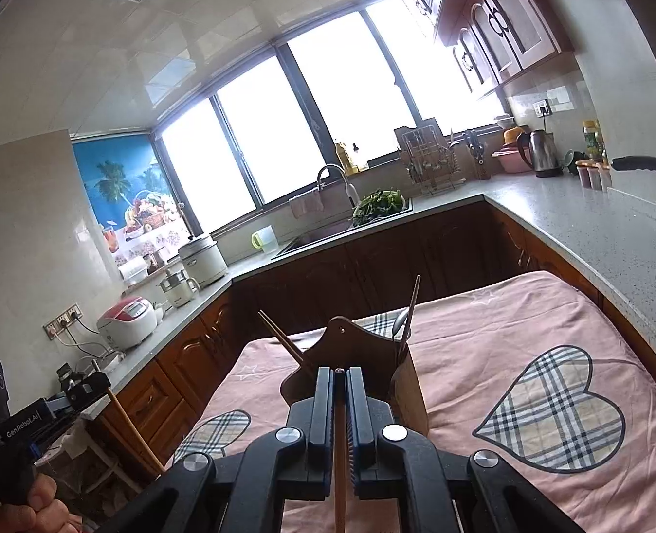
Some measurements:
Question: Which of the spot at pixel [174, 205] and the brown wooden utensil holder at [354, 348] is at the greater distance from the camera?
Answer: spot at pixel [174, 205]

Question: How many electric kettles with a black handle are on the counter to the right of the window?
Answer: There is one kettle there.

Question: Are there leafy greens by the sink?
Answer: Yes, there are leafy greens by the sink.

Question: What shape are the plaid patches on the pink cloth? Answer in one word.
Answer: Heart

